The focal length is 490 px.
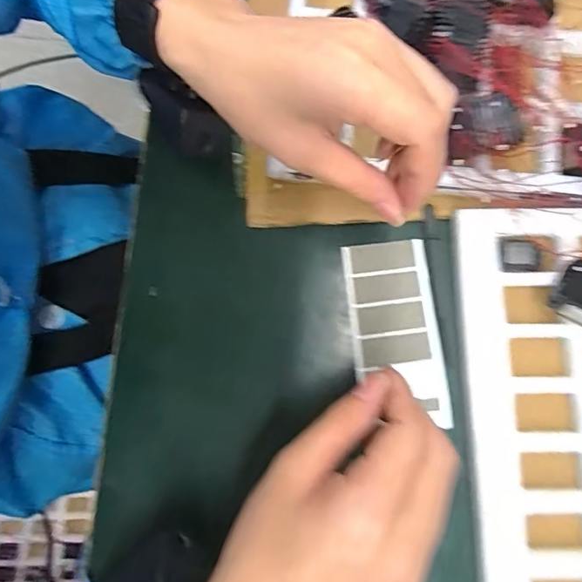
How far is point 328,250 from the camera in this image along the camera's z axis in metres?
0.359

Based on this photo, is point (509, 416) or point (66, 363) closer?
point (509, 416)

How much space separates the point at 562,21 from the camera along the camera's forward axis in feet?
1.040

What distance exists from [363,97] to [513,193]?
7.46 inches

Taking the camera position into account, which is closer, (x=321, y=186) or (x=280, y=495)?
(x=280, y=495)

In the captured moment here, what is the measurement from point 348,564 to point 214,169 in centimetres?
25.5

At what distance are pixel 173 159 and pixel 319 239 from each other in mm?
120

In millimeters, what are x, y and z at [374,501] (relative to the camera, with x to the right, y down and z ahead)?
(36, 87, 220)

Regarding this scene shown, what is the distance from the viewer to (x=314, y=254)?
1.183ft

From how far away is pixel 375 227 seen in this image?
13.93 inches

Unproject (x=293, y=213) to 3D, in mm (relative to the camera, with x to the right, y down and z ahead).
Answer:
(3, -59, 355)

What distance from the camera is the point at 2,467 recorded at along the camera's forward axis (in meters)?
0.436

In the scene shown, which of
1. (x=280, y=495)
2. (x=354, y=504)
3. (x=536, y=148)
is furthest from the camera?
(x=536, y=148)

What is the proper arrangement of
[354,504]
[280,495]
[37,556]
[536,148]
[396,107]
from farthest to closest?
[37,556], [536,148], [280,495], [354,504], [396,107]

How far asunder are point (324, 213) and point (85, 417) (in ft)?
0.957

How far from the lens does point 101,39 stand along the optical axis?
0.277 meters

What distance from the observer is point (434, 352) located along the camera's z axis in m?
0.340

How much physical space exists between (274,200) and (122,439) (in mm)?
191

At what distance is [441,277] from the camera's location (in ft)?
1.121

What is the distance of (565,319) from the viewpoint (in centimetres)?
31.4

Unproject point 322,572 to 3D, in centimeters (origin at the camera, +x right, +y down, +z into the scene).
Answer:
(1.5, 11.3, 21.9)

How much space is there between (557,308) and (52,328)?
15.33 inches

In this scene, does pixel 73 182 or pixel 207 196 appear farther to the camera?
pixel 73 182
